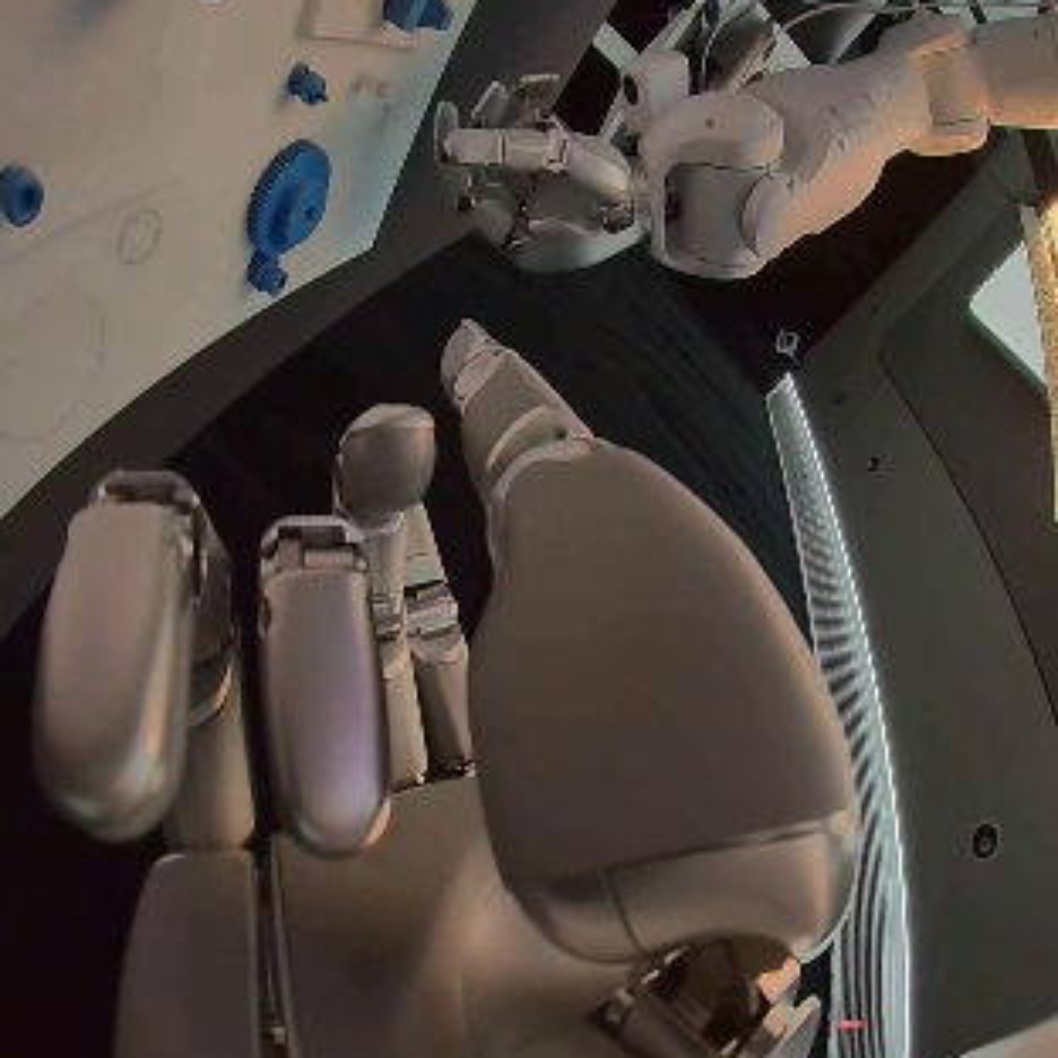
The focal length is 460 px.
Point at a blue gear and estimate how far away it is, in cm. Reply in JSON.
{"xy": [293, 194], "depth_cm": 21.7}
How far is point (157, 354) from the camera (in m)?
0.21
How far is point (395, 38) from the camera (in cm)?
20.9
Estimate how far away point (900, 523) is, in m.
1.52
